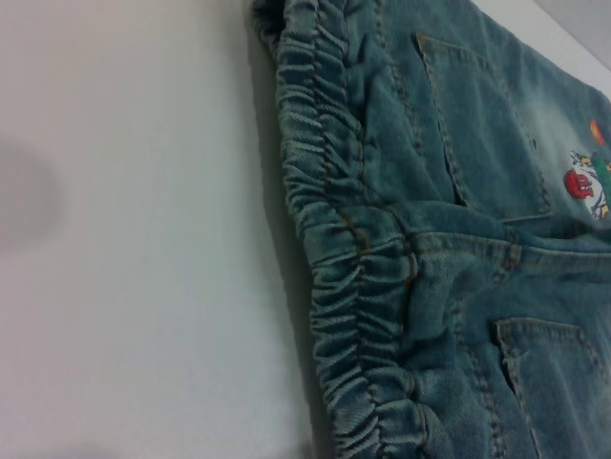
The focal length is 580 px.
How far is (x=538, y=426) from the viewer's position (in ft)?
1.030

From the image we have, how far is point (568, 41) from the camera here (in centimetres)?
61.6

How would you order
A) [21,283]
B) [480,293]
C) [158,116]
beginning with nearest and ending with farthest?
[21,283] → [158,116] → [480,293]

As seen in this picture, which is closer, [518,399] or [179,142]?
[179,142]

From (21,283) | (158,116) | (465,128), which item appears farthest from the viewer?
(465,128)

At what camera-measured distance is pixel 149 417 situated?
0.178 meters

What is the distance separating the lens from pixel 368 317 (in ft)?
0.748

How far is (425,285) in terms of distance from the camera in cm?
24.5

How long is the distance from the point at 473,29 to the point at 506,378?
0.272 meters

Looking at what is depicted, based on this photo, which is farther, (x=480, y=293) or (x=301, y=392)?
(x=480, y=293)

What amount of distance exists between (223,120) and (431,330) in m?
0.125

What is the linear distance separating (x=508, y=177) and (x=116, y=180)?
309 millimetres

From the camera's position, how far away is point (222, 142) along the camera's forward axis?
9.08 inches

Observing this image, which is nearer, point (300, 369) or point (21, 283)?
point (21, 283)

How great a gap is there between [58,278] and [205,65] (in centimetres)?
10.9

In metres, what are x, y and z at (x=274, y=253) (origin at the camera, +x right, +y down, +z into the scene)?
(-0.010, 0.008, 0.231)

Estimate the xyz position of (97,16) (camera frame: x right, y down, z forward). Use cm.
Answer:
(-7.1, -7.7, 21.0)

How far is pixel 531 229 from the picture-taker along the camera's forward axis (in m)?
0.417

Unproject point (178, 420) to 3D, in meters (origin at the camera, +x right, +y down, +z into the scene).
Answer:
(-0.038, 0.058, 0.183)

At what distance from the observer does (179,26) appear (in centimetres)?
23.5

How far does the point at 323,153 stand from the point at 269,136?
0.087ft

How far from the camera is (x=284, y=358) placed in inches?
8.62

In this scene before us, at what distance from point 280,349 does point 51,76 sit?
0.122 m
